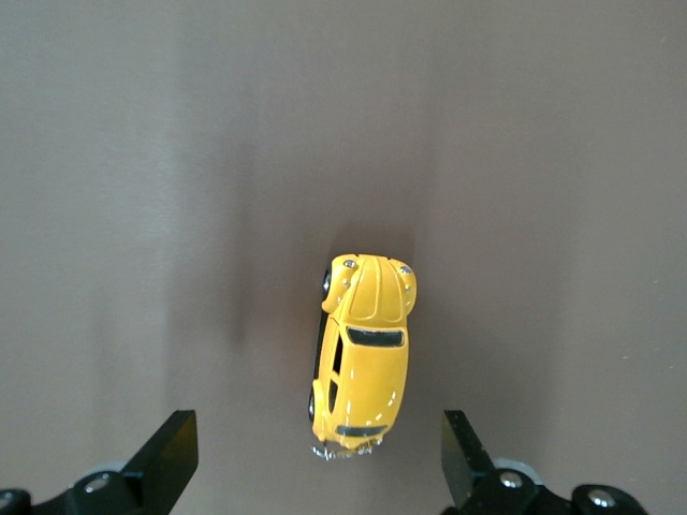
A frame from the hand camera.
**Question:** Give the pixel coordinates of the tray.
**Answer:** Tray not visible

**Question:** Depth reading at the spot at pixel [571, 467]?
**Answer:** About 28.1 cm

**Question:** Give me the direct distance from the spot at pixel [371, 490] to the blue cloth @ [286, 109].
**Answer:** Not visible

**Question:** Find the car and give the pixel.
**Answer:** [361, 354]

